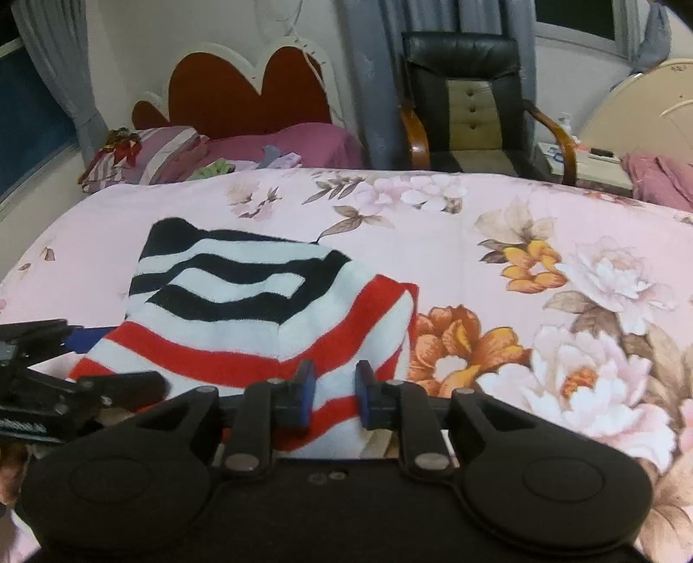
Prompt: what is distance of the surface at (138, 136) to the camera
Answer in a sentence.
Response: The surface at (138, 136) has a depth from the camera of 123.1 centimeters.

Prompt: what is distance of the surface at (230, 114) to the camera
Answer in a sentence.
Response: The surface at (230, 114) has a depth from the camera of 146.3 centimeters.

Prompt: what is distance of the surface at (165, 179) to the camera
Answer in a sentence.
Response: The surface at (165, 179) has a depth from the camera of 124.3 centimeters.

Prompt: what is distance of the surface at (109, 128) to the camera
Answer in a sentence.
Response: The surface at (109, 128) has a depth from the camera of 146.9 centimeters.

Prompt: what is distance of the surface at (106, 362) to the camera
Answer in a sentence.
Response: The surface at (106, 362) has a depth from the camera of 15.8 centimeters.

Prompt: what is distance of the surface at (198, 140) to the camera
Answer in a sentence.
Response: The surface at (198, 140) has a depth from the camera of 138.1 centimeters.

